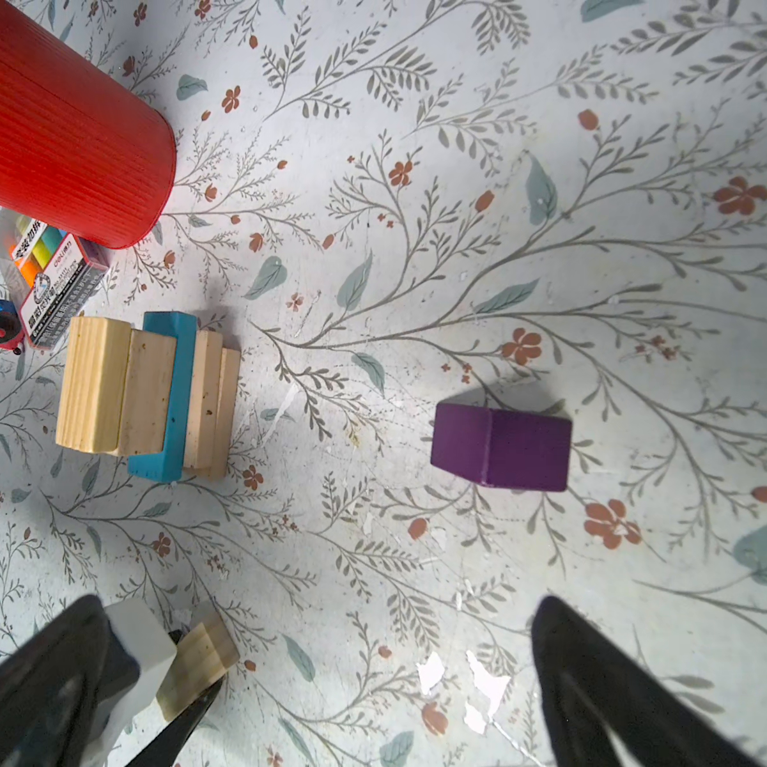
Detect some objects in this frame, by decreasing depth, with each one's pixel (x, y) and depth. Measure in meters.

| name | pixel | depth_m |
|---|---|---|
| wooden block | [231, 358] | 0.264 |
| wooden block | [202, 412] | 0.249 |
| blue block | [166, 466] | 0.239 |
| wooden block | [143, 416] | 0.223 |
| wooden block | [94, 380] | 0.202 |
| purple block | [486, 447] | 0.171 |

